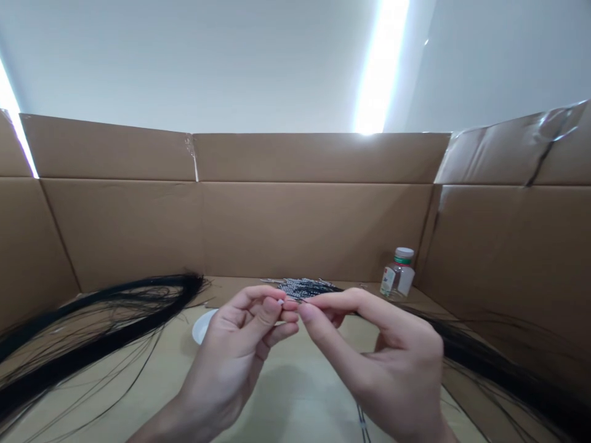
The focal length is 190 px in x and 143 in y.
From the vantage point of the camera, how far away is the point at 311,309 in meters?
0.148

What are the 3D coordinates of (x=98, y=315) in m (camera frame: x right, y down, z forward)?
(-0.498, 0.317, 0.423)

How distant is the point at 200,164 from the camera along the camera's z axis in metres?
0.553

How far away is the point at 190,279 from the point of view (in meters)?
0.612

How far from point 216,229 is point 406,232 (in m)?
0.626

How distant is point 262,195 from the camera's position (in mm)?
622

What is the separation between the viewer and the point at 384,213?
0.671 metres

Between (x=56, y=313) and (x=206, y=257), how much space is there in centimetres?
41.2

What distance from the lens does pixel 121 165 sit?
0.478 metres

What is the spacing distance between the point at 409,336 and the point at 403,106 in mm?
910

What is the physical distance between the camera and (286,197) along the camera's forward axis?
2.074ft

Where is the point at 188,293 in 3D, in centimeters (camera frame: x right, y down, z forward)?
(-33.0, 29.5, 55.5)

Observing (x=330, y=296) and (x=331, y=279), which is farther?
(x=331, y=279)

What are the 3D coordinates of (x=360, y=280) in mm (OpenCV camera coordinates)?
(222, 281, 730)

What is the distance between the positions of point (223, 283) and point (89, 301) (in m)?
0.378

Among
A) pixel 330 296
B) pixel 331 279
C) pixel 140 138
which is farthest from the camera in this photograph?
pixel 331 279

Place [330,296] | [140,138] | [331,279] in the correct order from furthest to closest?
[331,279] > [140,138] > [330,296]

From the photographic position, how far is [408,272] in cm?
61.2

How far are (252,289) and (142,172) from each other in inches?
22.89

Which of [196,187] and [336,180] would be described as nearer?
[196,187]

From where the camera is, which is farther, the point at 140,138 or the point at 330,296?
the point at 140,138

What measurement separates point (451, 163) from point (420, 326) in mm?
658

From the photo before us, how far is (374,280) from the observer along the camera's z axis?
0.734 m
